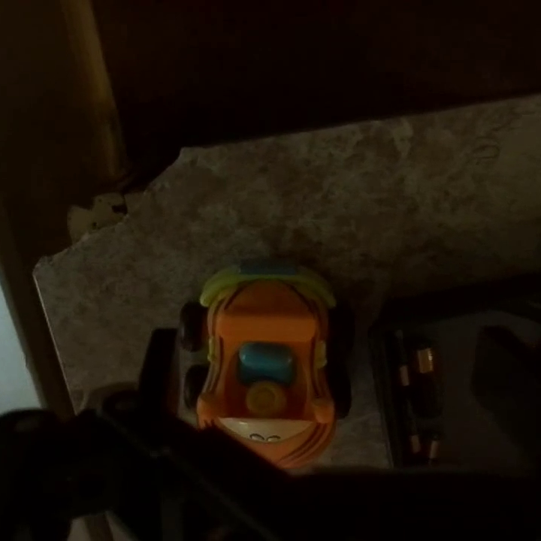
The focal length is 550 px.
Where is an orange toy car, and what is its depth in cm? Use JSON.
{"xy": [268, 388], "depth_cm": 28.5}
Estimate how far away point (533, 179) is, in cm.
28.9
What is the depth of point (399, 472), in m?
0.097
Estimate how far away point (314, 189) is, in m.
0.300
